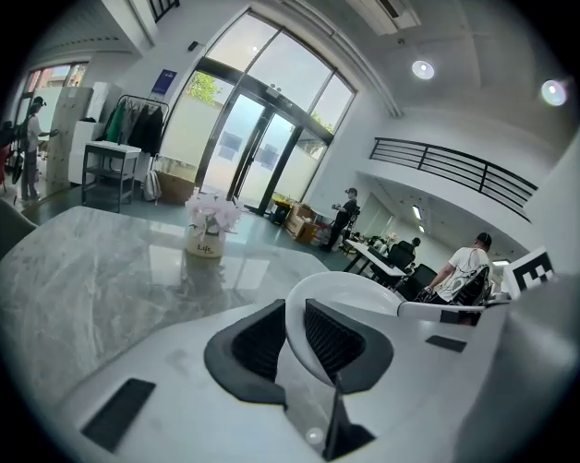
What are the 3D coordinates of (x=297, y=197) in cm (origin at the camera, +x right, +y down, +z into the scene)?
(21.3, -92.0, 372.7)

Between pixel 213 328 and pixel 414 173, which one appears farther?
pixel 414 173

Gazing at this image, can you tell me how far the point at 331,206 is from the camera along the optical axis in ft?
13.034

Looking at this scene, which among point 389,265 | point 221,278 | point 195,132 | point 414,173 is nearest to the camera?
point 221,278

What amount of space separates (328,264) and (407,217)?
621.3 centimetres

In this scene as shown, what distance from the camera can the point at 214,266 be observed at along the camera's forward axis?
0.377m

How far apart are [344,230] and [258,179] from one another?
91.48 inches

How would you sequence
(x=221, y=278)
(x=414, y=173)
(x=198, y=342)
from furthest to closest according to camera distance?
(x=414, y=173) → (x=221, y=278) → (x=198, y=342)

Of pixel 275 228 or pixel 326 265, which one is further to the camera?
pixel 275 228

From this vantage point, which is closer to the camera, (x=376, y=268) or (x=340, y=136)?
(x=376, y=268)

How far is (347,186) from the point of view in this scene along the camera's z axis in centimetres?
394.2

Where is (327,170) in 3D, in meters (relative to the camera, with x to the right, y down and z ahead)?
(0.972, -1.610, 3.401)

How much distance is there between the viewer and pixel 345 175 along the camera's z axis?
3.726m

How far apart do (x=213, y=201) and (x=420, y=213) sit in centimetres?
549.7

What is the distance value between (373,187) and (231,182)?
4.692 m

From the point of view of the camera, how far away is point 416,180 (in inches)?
96.21

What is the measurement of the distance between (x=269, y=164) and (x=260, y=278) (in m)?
3.054

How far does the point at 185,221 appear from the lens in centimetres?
172.6

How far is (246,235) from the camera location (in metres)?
2.237

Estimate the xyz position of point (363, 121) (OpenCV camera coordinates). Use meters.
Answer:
(2.093, -3.185, 3.102)

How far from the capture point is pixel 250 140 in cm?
254.6

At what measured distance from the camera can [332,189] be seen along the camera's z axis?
374.6 centimetres

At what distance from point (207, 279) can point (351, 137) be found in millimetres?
4401
